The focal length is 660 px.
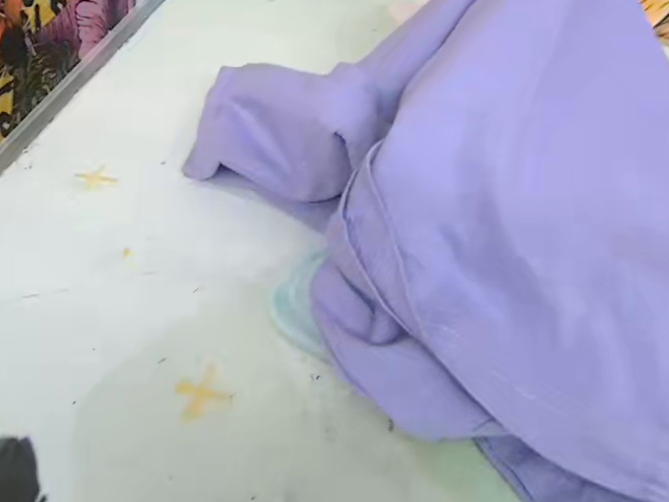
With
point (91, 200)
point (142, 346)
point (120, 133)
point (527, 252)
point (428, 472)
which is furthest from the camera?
point (120, 133)

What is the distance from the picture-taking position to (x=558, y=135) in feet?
0.890

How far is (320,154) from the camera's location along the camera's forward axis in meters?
0.308

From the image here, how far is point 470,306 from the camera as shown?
262 millimetres

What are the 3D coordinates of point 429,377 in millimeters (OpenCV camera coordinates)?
(35, 40, 253)

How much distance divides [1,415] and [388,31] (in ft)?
1.054

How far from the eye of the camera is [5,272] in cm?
32.7

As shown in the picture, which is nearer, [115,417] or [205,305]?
[115,417]

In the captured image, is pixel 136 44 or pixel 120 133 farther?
pixel 136 44

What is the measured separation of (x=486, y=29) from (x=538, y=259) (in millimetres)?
92

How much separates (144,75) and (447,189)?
0.807ft

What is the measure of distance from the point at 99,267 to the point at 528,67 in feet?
0.715

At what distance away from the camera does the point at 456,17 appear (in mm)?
314

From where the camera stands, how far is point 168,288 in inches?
12.82

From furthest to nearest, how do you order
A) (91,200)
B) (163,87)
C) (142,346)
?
(163,87), (91,200), (142,346)

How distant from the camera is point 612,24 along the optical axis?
293 millimetres

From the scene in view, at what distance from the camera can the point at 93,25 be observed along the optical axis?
502mm

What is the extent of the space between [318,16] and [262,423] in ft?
0.960

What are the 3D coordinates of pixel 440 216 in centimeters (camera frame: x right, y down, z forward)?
(4.2, -1.4, 26.3)

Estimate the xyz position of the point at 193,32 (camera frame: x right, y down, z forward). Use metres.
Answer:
(-0.100, -0.145, 0.453)

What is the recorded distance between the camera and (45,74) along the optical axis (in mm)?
463

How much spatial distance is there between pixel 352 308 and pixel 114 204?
0.156 meters

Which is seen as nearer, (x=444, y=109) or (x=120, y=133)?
(x=444, y=109)
